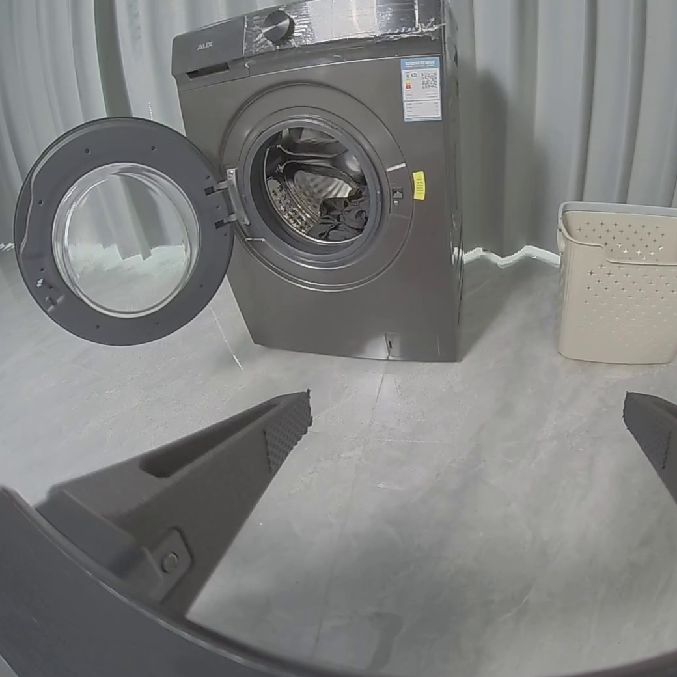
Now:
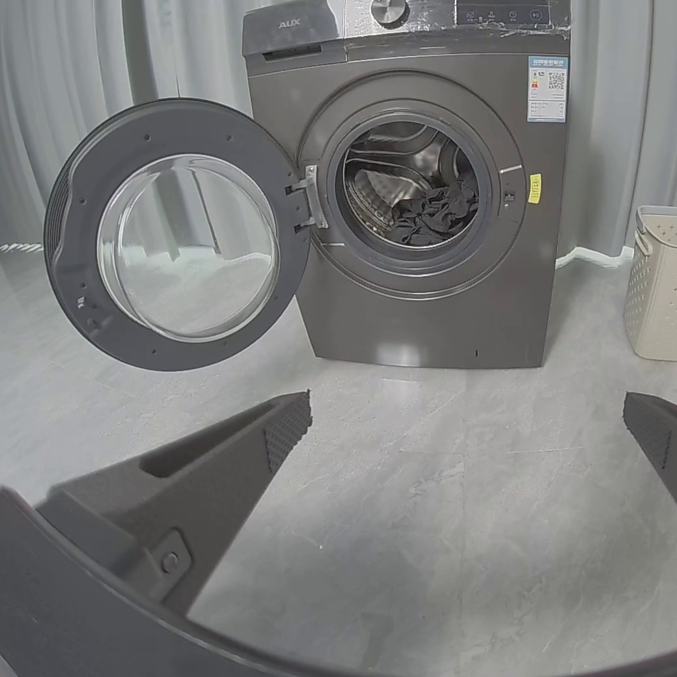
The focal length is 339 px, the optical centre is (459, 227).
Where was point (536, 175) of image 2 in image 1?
[418, 172]
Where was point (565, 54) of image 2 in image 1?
[436, 54]
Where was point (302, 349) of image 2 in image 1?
[241, 336]
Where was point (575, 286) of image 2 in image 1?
[515, 284]
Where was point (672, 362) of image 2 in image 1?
[598, 364]
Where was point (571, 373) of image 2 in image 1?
[487, 369]
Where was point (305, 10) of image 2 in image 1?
[217, 33]
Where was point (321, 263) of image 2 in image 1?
[247, 256]
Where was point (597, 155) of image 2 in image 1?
[540, 152]
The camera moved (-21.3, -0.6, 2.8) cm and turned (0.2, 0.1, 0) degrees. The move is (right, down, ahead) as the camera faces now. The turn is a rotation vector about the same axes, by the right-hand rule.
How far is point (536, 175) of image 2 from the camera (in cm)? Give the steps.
Same point in image 1: (418, 172)
Lens distortion: small
Corrected for the turn = (418, 172) rotated by (-0.2, -0.1, 0) degrees = (417, 173)
Shift in x = 417 − 536 = -119 px
Pixels from centre = 417 − 459 = -42 px
Depth = (focal length × move right − pixels from centre × move ahead) ÷ shift = (339 × (-21.3) − (-42) × 2.8) ÷ (-119) = (-7220.7 − (-117.6)) ÷ (-119) = -7103.1 ÷ (-119) = 59.7 cm
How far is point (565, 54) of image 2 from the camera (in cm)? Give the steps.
Same point in image 1: (436, 54)
Lens distortion: too large to triangulate
Estimated depth ≈ 50.8 cm
